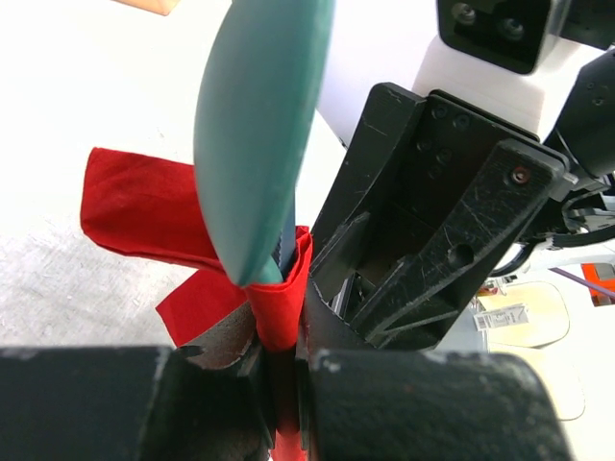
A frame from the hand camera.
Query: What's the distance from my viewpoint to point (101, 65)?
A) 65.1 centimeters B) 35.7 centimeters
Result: B) 35.7 centimeters
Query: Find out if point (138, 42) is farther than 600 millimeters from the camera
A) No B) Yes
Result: A) No
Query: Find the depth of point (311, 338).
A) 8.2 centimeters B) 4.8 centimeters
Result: A) 8.2 centimeters
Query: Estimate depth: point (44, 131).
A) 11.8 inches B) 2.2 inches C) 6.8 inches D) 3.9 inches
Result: A) 11.8 inches
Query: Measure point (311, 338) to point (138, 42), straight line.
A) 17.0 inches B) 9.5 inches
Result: A) 17.0 inches
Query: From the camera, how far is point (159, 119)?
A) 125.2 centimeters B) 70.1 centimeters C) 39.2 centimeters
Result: C) 39.2 centimeters
